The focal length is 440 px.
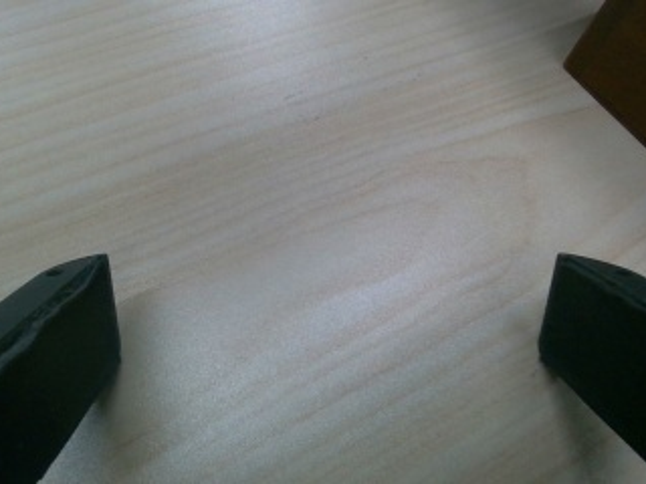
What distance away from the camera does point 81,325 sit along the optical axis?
0.07m

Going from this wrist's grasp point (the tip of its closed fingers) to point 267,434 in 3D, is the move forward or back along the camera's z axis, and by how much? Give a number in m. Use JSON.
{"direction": "back", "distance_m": 0.022}

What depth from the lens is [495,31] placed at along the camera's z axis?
0.499ft

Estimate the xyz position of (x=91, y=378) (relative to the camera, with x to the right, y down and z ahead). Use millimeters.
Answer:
(-40, 24, 73)

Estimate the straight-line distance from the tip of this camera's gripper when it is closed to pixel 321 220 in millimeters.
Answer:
13

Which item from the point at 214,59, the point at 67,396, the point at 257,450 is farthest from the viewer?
the point at 214,59

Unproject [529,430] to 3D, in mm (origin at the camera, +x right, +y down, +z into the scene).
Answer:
(43, 40, 96)

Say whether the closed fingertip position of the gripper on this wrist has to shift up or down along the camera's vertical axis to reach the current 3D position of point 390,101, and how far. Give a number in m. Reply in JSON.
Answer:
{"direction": "up", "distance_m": 0.050}

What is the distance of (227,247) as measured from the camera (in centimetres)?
11.0

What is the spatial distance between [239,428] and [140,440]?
21 mm

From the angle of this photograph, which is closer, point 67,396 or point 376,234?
point 67,396

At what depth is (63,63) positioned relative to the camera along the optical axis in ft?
0.44

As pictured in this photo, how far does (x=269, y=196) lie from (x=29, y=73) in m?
0.09

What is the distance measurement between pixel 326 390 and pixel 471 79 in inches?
4.13

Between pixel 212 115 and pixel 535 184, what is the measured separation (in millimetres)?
93

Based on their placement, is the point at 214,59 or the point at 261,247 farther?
the point at 214,59

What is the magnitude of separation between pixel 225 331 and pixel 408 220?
5.4 cm

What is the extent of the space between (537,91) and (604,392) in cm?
9.7

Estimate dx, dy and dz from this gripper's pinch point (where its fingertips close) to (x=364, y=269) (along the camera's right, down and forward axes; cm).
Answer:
(1.0, -0.1, -0.5)

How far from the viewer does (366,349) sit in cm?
10.0

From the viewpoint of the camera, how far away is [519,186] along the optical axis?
0.405 ft

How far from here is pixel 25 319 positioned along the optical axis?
0.193 feet

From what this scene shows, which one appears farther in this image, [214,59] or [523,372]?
[214,59]

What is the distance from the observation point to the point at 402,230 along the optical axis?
0.376ft

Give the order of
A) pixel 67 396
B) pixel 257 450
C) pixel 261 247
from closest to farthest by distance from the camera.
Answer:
pixel 67 396 → pixel 257 450 → pixel 261 247

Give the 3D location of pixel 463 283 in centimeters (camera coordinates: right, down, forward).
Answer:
(3.4, 1.0, 10.9)

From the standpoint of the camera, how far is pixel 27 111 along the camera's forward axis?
12.5cm
